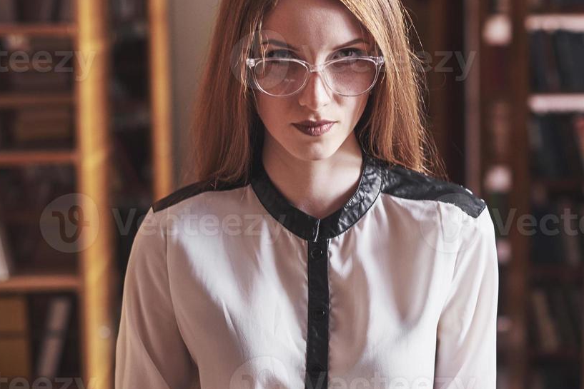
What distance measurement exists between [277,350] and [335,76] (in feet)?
1.12

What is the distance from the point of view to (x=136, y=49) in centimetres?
401

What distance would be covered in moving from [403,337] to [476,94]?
3.85m

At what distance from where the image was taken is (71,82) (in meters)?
3.07

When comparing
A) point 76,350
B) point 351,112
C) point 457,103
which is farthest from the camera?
point 457,103

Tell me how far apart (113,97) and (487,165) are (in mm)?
1736

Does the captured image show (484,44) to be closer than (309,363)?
No

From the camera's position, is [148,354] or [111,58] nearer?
[148,354]

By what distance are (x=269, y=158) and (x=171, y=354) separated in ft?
0.93

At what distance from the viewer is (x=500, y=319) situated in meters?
5.22

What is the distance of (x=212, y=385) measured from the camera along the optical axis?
4.07 feet

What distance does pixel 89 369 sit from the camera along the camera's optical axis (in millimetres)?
3005

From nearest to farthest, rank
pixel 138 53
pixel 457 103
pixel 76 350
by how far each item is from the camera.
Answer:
pixel 76 350, pixel 138 53, pixel 457 103

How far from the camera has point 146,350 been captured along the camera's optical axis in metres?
1.26

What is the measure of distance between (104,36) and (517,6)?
5.86ft

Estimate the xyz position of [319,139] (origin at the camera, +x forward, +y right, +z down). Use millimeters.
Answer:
(1194, 32, -65)

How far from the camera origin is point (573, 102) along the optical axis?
5.13m

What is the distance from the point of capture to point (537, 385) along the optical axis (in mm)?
4175

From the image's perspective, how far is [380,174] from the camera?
1.31m

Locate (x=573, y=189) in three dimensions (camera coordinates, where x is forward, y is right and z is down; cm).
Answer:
(418, 118, -2)

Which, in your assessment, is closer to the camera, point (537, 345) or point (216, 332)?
point (216, 332)

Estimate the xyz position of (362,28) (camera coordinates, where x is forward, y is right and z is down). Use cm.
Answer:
(120, 8, -20)

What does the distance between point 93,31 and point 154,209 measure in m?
1.86
